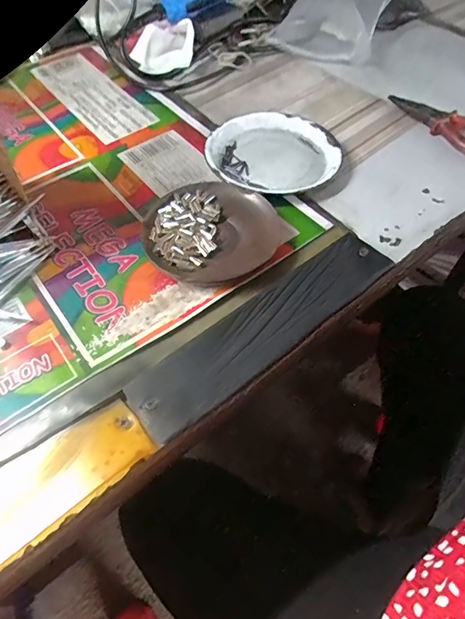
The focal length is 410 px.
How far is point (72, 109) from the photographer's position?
0.488 metres

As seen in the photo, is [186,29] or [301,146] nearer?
[301,146]

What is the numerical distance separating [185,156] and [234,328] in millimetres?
220

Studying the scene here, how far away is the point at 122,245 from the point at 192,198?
0.251ft

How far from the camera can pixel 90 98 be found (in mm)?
500

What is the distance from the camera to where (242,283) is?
0.332 m

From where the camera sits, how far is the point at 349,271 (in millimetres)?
334

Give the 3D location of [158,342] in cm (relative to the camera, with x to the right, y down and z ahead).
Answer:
(-5.5, 2.4, 30.2)

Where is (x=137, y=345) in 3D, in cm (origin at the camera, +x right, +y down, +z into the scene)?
(-6.9, 2.6, 30.0)

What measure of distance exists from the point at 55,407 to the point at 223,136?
317 millimetres

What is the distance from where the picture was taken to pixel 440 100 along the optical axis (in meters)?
0.656

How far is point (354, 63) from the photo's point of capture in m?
0.555

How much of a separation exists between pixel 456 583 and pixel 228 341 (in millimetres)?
227

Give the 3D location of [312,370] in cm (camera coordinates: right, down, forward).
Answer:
(17.2, 13.1, 88.7)

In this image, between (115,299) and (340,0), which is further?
(340,0)

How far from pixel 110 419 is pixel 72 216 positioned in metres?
0.208

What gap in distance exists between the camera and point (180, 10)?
54.4 cm

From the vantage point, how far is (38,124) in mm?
472

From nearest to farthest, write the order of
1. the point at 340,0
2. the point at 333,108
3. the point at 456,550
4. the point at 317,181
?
the point at 456,550 → the point at 317,181 → the point at 333,108 → the point at 340,0

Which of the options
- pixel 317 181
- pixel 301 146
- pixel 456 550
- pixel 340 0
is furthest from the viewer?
pixel 340 0

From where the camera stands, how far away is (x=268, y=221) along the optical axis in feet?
1.196

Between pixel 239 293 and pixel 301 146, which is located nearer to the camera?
pixel 239 293

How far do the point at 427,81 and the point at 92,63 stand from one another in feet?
1.685
